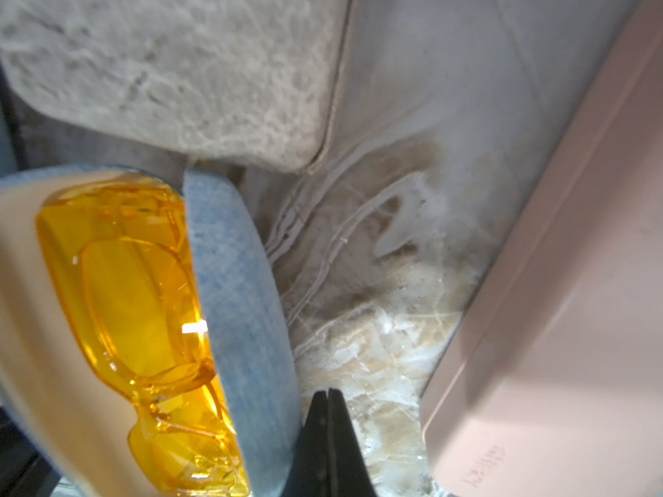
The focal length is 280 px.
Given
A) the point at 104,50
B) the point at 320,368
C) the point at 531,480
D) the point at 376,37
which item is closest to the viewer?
the point at 104,50

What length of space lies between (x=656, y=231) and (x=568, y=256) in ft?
0.046

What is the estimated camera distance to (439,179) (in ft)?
0.282

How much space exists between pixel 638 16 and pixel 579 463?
0.115 metres

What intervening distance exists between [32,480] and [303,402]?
0.336ft

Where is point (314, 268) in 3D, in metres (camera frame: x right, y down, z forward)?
(-0.006, 0.007, 0.107)

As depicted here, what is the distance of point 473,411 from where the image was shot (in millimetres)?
90

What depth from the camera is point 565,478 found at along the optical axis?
3.71 inches

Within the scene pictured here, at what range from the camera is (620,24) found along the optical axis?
0.065 m

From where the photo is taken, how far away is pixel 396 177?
0.088 metres

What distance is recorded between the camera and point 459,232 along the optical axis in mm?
93

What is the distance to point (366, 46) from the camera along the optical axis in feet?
0.240

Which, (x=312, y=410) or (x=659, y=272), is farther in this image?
(x=312, y=410)

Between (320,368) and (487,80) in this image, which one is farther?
(320,368)

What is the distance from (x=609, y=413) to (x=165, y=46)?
134mm

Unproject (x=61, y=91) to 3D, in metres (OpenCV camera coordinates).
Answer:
(-0.054, -0.029, 0.055)

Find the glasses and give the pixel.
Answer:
(130, 293)

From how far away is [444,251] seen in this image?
0.317 feet
